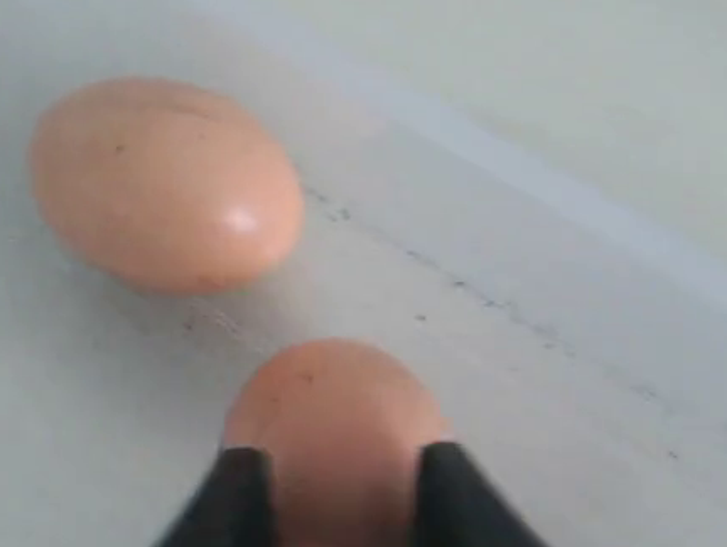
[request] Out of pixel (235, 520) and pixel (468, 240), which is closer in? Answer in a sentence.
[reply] Between pixel (235, 520) and pixel (468, 240), the one that comes first in depth is pixel (235, 520).
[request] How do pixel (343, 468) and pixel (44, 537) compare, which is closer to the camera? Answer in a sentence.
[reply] Depth-wise, of pixel (343, 468) and pixel (44, 537), the nearer is pixel (343, 468).
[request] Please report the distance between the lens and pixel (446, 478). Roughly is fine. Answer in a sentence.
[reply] The z-distance from the camera to pixel (446, 478) is 10 centimetres.
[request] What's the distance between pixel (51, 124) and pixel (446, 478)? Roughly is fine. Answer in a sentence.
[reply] Taking depth into account, pixel (51, 124) and pixel (446, 478) are 11 centimetres apart.
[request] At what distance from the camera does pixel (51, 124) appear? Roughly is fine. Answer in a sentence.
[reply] The camera is separated from pixel (51, 124) by 16 centimetres.
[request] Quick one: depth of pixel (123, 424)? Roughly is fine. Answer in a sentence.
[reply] In this image, the depth of pixel (123, 424) is roughly 19 centimetres.
